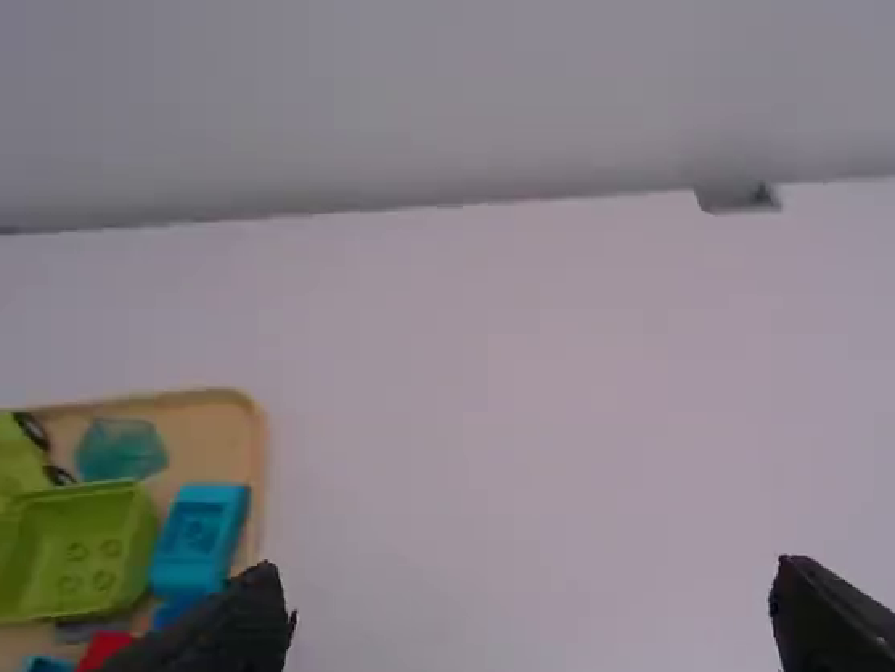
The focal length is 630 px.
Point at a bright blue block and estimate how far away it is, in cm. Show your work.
Location: (201, 531)
Edge pixels: (180, 597), (216, 484)
Size in the image = √((216 - 180)² + (597 - 484)²) = 119 px
Real size ≈ 6.0 cm
Distance from the camera = focal length × real size / size in the image = 630 × 6.0 / 119 = 31.8 cm
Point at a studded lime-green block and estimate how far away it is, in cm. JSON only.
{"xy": [79, 555], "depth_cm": 31.0}
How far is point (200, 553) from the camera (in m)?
0.316
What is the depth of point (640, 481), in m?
0.371
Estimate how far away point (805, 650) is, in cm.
8.3
